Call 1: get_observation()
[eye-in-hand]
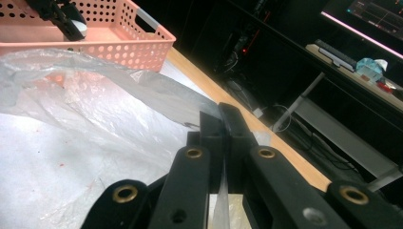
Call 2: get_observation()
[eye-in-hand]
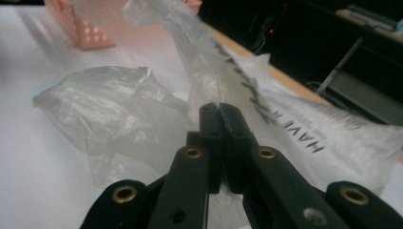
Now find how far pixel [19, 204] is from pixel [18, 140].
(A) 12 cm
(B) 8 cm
(B)
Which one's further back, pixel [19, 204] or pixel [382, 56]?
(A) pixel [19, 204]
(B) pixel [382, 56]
(B)
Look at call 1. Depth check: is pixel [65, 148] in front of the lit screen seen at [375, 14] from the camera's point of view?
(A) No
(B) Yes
(B)
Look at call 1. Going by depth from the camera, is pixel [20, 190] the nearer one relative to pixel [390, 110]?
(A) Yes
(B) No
(A)
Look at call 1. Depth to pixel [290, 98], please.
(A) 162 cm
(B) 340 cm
(A)
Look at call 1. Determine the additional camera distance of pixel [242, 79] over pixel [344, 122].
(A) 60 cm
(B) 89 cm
(A)
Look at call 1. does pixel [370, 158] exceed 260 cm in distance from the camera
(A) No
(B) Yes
(A)
